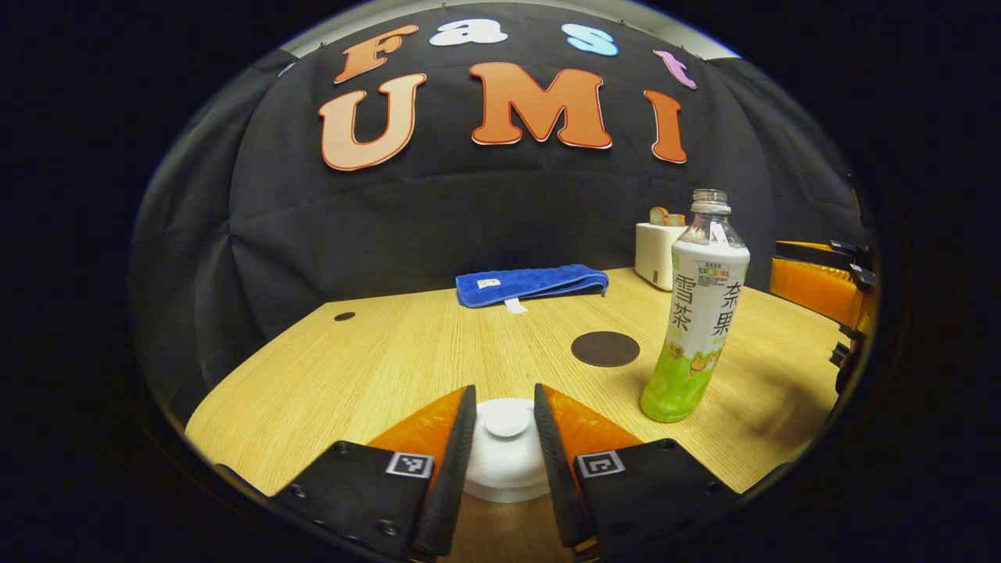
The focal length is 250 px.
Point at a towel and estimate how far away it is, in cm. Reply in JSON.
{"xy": [532, 283], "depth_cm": 58.5}
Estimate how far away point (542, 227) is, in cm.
61.9
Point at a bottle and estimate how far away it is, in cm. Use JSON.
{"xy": [696, 313], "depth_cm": 13.1}
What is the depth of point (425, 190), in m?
0.55
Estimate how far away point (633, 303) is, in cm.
44.7
